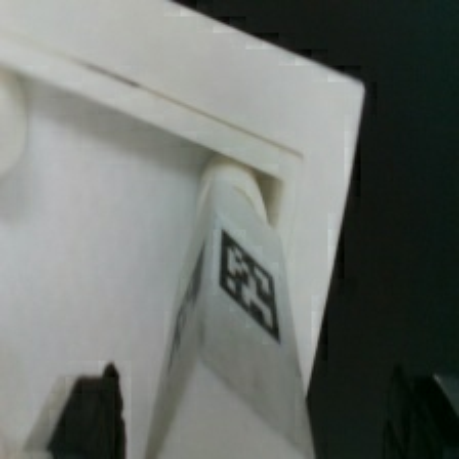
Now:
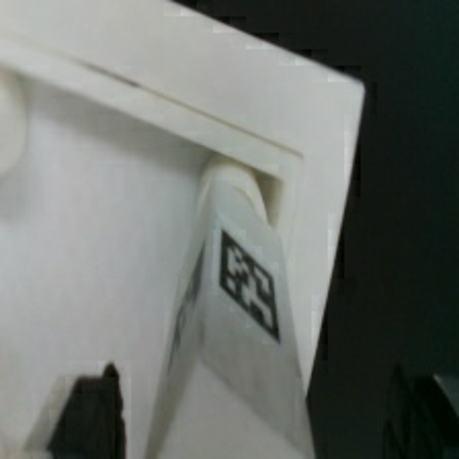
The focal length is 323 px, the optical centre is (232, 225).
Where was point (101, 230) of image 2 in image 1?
[106, 231]
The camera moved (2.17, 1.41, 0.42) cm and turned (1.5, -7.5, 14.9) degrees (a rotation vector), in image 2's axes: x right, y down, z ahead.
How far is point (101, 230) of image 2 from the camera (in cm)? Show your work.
Same point in image 1: (106, 231)
Lens distortion: small
Corrected for the turn = (106, 231) rotated by (-1.5, 7.5, -14.9) degrees = (158, 265)
Disparity in x = 158 - 101 = 57 px
Pixels from centre = 158 - 232 = -74 px
Depth = (focal length * move right - pixels from centre * move ahead) / disparity = (323 * 2.17 - (-74) * 0.42) / 57 = (700.91 - (-31.08)) / 57 = 731.99 / 57 = 12.8 cm
